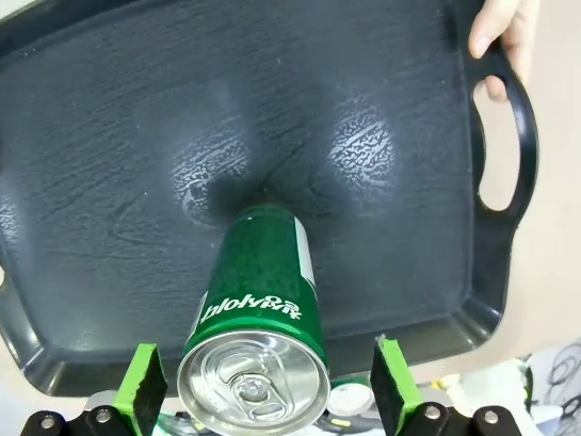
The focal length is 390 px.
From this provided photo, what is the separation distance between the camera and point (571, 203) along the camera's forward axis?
452mm

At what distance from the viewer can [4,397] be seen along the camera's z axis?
194.4cm

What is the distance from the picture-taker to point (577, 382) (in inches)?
70.62

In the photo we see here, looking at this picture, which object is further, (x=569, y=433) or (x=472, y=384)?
(x=569, y=433)

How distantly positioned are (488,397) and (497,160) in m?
0.498

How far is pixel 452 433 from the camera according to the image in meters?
0.089

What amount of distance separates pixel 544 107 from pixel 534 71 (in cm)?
4.7

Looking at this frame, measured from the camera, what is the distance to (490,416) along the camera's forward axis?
89 mm

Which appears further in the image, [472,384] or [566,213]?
[472,384]

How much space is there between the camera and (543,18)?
362mm

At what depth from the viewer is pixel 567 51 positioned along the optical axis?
0.376 meters

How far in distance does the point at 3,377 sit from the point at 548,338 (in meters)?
1.039

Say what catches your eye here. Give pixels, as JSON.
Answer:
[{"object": "tray", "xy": [148, 102]}, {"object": "can", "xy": [260, 315]}]

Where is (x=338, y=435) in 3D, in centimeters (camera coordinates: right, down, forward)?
(11.7, 50.9, 81.0)

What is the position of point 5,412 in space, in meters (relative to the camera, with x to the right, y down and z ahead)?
(-2.054, 1.394, 2.011)

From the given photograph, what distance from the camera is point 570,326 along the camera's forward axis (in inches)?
21.03

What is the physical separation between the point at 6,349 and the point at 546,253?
92.6cm
